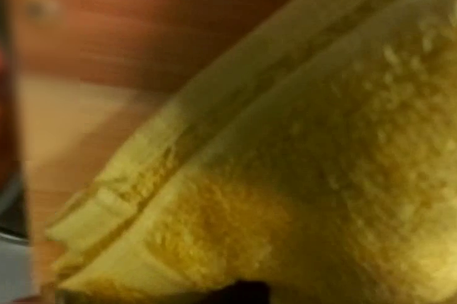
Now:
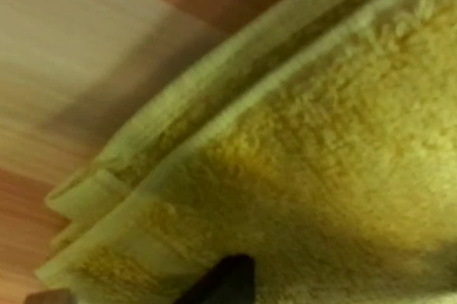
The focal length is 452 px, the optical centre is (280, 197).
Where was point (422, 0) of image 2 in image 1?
moved
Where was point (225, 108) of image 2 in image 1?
moved
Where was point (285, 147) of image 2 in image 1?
moved
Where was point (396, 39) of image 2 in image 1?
moved
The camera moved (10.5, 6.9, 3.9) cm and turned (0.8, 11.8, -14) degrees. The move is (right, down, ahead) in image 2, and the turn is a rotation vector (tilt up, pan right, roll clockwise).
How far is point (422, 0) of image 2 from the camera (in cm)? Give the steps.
Match in image 1: it moved, so can't triangulate
Depth ~ 10.2 cm
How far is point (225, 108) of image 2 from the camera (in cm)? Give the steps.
Match in image 1: it moved, so can't triangulate
Depth ~ 11.3 cm
